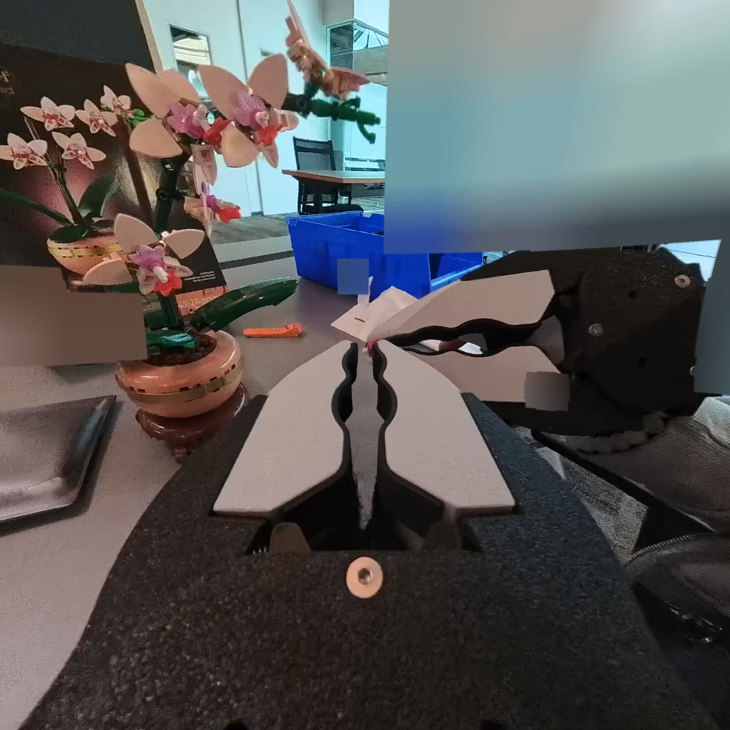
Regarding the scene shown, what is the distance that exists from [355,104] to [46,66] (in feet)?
1.128

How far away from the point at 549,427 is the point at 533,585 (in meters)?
0.103

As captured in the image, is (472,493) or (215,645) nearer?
(215,645)

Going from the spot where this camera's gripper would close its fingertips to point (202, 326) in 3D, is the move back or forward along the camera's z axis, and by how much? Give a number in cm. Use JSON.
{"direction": "forward", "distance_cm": 7.3}

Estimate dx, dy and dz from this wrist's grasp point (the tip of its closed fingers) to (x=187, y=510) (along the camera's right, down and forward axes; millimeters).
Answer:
(-38, 39, -80)

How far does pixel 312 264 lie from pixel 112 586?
54.2 centimetres

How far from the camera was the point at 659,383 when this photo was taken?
12.9 cm

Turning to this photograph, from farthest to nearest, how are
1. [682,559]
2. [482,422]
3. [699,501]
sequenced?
[682,559]
[699,501]
[482,422]

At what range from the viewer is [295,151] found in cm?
284.5

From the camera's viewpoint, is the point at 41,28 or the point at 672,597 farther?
the point at 41,28

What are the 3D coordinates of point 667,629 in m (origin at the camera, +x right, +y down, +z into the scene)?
(0.213, 0.186, 0.216)

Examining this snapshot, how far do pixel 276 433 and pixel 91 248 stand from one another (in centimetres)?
35.3

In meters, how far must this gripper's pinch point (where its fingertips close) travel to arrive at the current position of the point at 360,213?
0.611

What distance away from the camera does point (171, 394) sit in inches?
7.78

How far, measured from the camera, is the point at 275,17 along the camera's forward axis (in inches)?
157.19

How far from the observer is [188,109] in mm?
142

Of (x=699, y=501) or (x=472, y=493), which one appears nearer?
(x=472, y=493)

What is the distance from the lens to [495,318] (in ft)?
0.469

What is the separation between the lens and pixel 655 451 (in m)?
0.176

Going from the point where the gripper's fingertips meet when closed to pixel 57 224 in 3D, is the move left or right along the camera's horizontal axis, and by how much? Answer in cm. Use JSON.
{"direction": "left", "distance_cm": 28.7}

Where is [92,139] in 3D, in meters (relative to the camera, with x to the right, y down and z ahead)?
(-0.269, -0.222, 0.302)

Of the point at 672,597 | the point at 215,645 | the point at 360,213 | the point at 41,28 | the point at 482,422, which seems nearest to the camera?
the point at 215,645

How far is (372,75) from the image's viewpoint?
473.9 centimetres

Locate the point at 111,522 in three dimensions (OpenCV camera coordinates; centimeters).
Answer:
(-15.6, 9.7, 18.9)

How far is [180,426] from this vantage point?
0.225 metres

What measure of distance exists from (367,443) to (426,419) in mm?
176

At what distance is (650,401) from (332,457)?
139 millimetres
